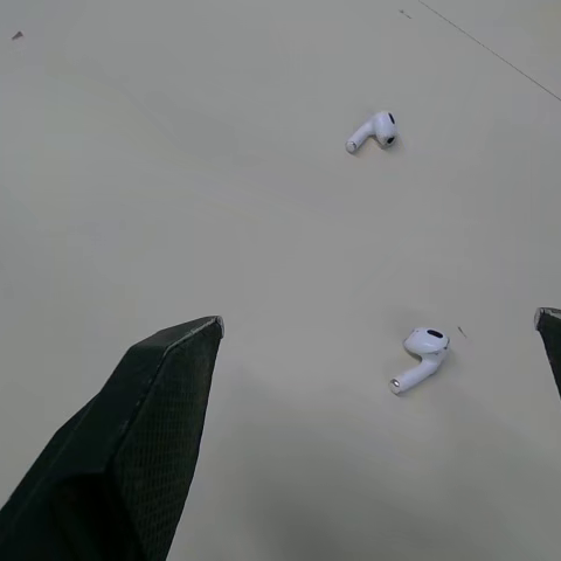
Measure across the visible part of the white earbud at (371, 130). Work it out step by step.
True size ≈ 2.1 cm
Opposite edges: (354, 134), (395, 127)
Apparent size = √((395 − 354)² + (134 − 127)²) = 42 px
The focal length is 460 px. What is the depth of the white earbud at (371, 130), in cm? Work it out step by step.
Depth = focal length × true size ÷ apparent size = 460 × 2.1 ÷ 42 = 23.0 cm
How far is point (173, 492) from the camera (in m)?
0.07
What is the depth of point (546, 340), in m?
0.10
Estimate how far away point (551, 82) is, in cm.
30.2
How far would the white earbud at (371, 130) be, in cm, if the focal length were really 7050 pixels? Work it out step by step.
Depth = focal length × true size ÷ apparent size = 7050 × 2.1 ÷ 42 = 352.5 cm
